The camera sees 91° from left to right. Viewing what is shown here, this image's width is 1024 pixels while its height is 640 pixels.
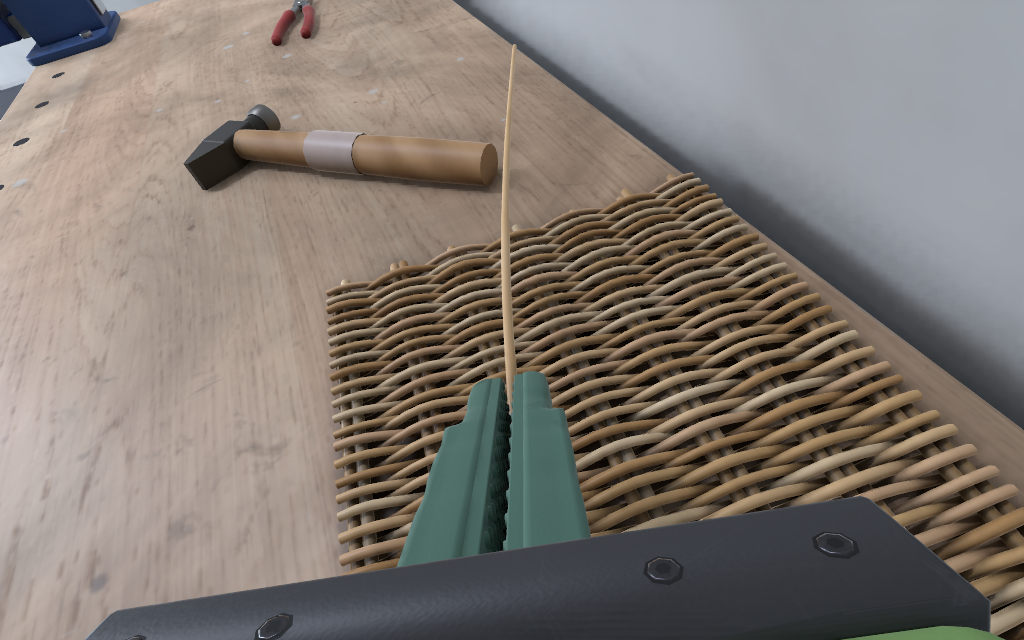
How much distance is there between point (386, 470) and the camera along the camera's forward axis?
9.11 inches

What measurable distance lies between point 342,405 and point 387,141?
0.745 ft

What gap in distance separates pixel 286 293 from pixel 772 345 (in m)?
0.30

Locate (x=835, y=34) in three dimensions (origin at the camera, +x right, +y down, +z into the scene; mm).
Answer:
(148, -130, 230)

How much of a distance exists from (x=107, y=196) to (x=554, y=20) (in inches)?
17.96

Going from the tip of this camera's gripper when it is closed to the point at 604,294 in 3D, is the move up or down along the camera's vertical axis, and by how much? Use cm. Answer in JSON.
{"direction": "up", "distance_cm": 4.6}

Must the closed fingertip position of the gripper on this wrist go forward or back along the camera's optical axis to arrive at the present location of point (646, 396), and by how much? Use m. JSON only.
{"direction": "forward", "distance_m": 0.052}

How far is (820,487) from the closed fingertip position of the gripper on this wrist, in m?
0.13

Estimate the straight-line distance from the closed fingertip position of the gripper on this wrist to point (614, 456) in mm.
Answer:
63

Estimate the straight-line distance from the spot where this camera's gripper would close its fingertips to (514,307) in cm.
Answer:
11.2

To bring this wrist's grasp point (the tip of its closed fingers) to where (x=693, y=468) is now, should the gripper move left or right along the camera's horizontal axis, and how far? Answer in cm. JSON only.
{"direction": "right", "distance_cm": 7.6}

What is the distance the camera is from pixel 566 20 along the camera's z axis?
453 mm

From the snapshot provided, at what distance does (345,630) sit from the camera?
2.46 inches

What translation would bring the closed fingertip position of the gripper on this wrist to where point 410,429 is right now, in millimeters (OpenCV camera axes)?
(-49, 21, 58)

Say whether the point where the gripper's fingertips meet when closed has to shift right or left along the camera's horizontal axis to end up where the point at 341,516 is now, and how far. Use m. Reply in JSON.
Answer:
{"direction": "left", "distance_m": 0.075}

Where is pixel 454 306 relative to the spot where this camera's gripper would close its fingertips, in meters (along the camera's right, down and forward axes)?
(-0.034, -0.039, 0.110)

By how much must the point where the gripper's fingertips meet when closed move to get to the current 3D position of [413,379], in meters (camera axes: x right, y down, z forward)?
(-0.052, 0.000, 0.081)

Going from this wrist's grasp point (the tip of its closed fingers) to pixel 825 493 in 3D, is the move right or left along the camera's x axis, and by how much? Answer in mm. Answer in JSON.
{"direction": "right", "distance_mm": 119}

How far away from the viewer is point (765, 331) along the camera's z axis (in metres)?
0.25

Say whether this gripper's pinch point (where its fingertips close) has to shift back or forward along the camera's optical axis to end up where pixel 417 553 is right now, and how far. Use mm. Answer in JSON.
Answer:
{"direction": "back", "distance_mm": 92}
